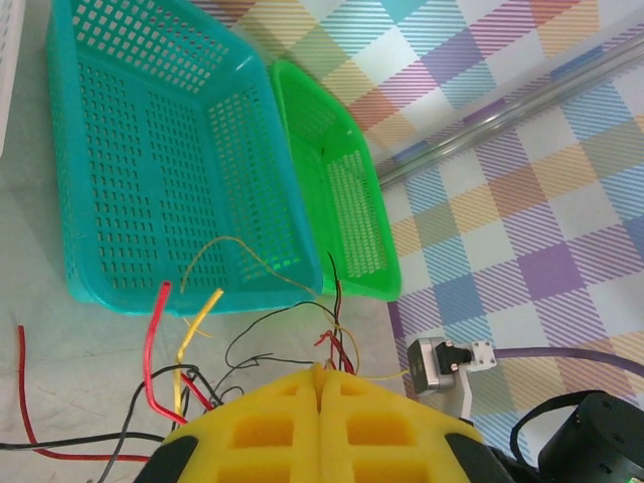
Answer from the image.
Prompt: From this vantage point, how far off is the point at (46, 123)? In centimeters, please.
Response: About 36.9 centimeters from the camera.

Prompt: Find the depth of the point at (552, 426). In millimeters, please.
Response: About 651 millimeters from the camera.

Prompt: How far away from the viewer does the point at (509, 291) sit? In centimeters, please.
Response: I'd say 74.9 centimeters.

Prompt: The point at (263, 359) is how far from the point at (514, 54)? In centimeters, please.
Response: Estimated: 67.6 centimeters.

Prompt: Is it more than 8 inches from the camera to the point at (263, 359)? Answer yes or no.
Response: yes

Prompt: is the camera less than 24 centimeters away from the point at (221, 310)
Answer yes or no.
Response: no

